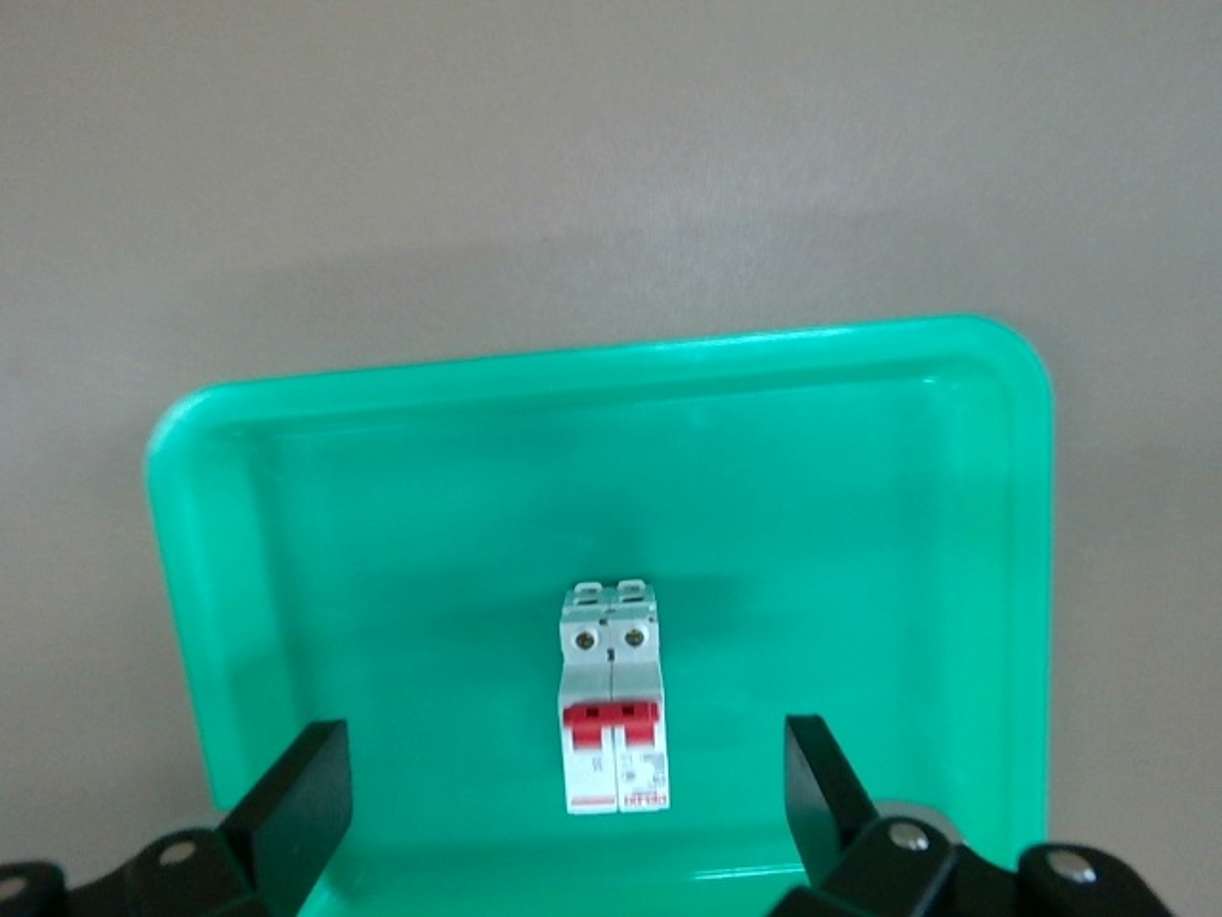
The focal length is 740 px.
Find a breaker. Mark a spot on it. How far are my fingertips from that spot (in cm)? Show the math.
Where the fingertips would meet: pixel (567, 730), depth ≈ 16.4 cm
Breaker: pixel (613, 702), depth ≈ 24.7 cm
Ahead = object depth - fingertip depth = 24.7 - 16.4 = 8.3 cm
Right of the fingertips ≈ 1.0 cm
Down from the fingertips ≈ 2.1 cm
Distance = √(ahead² + right² + down²) = √(8.3² + 1.0² + 2.1²) = 8.6 cm
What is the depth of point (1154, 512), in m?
0.30
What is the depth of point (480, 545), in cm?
30.3
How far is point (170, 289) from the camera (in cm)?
28.5
